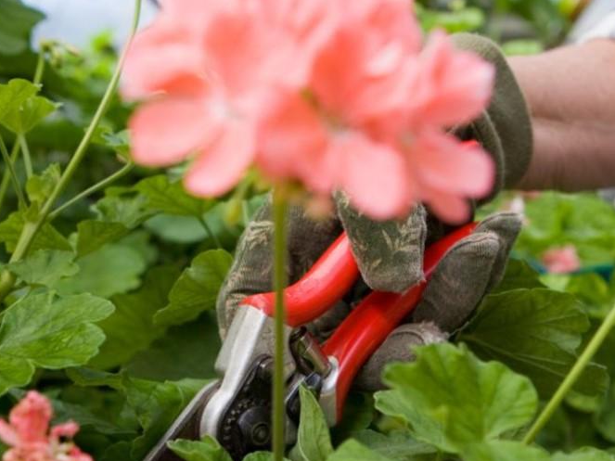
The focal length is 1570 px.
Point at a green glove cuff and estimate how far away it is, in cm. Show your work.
Location: (501, 115)
Edges: (483, 37), (515, 185)
Span in pixels = sqrt((515 - 483)**2 + (185 - 37)**2) = 151 px
Real span ~ 7.4 cm
Depth = focal length * real span / span in pixels = 1570 * 7.4 / 151 = 76.9 cm
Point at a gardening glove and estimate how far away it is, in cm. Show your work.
Location: (378, 271)
Edges: (231, 266), (498, 277)
Span in pixels = sqrt((498 - 231)**2 + (277 - 266)**2) = 267 px
Real span ~ 11.1 cm
Depth = focal length * real span / span in pixels = 1570 * 11.1 / 267 = 65.3 cm
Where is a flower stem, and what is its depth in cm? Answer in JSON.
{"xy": [56, 193], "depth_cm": 67.2}
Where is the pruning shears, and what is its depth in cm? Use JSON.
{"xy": [303, 366], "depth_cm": 64.3}
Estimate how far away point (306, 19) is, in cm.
44.6
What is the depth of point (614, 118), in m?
0.903
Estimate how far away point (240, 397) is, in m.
0.628
